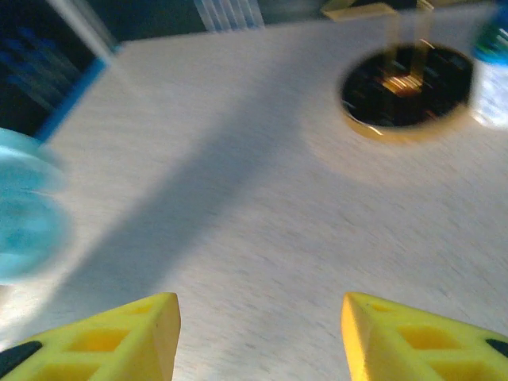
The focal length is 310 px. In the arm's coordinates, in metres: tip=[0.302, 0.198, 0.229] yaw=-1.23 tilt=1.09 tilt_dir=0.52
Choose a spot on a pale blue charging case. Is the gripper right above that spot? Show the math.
Pale blue charging case: pixel (28, 250)
Going straight down, the gripper lands at: (341, 370)
Offset right in the image ≈ -0.102 m
Offset up in the image ≈ 0.031 m
Image right, in the arm's axes = (cos(yaw), sin(yaw)) = (cos(-1.23), sin(-1.23)) = (0.334, -0.942)
Image up, in the arm's axes = (-sin(yaw), cos(yaw)) = (0.942, 0.334)
Move = offset right × image right + offset up × image up = -0.102 × (0.334, -0.942) + 0.031 × (0.942, 0.334) = (-0.005, 0.106) m
Goal = tip + move = (0.302, 0.198) + (-0.005, 0.106) = (0.297, 0.304) m
Distance to move = √((-0.005)² + 0.106²) = 0.106 m
Lined up (within 0.02 m)? 0.106 ≥ 0.02, so no
